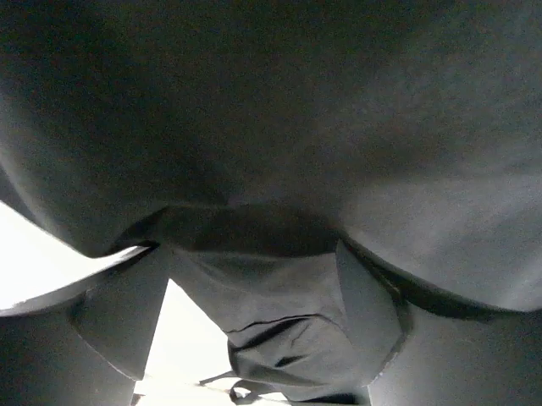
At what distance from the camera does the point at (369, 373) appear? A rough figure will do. It's about 10 cm away.
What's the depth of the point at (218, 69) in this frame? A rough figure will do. It's about 10 cm away.
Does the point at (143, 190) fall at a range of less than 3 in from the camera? no
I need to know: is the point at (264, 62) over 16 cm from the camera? no
